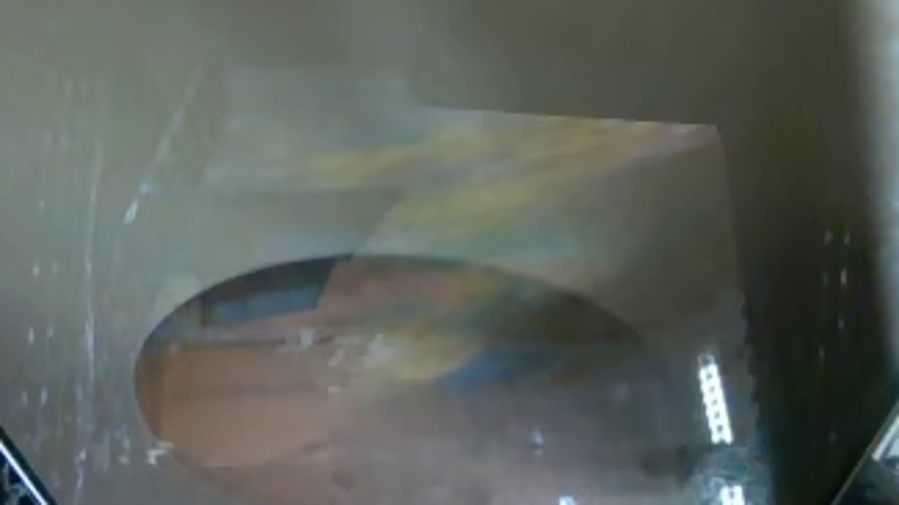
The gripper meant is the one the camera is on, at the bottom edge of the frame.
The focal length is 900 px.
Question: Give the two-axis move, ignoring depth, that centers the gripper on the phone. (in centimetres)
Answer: Needs 0.1 centimeters right and 4.6 centimeters up to point at the phone.

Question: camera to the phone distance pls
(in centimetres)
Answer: Roughly 6.3 centimeters.

